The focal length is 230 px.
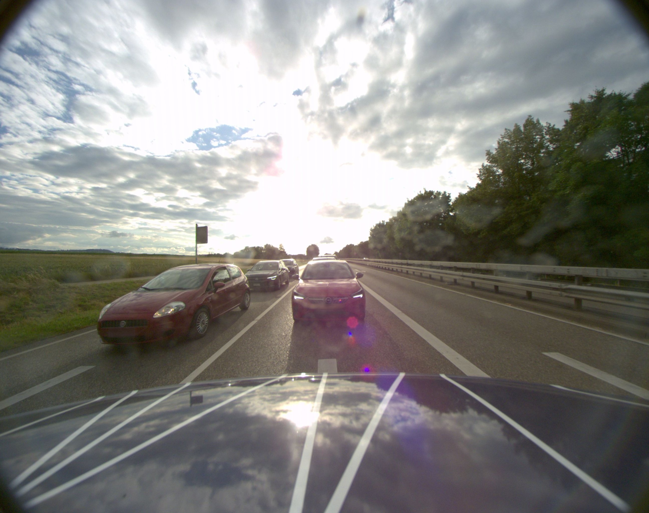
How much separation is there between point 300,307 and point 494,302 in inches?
253

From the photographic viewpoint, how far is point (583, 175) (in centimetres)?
1320

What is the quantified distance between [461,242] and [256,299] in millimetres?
29226

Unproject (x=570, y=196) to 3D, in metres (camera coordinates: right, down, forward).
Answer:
(14.99, -3.83, 13.95)

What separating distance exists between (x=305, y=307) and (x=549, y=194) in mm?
22400

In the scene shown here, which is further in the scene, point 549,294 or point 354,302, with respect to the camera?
point 549,294

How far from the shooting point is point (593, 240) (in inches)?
597

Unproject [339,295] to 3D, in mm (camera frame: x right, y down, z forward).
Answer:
(302, 789, 4953)

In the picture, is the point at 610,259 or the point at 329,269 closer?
the point at 329,269

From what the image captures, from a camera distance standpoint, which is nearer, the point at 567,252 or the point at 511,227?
the point at 567,252

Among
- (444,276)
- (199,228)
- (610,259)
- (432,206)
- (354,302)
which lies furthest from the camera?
(432,206)

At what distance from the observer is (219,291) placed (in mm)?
5099

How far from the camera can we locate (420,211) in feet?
131

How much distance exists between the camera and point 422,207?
44.5 meters

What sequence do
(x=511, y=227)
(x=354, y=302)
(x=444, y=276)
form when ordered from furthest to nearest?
(x=511, y=227) > (x=444, y=276) > (x=354, y=302)

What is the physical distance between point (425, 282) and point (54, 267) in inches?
889

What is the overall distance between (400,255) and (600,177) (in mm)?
42775

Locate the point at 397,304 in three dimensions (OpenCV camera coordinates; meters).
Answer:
(2.41, 1.54, 7.68)

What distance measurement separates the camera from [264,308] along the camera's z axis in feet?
25.2

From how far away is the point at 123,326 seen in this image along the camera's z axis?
369 cm

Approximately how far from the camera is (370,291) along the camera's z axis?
10486 millimetres

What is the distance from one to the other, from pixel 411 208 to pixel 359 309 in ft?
136

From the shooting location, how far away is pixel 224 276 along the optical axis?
6.86m
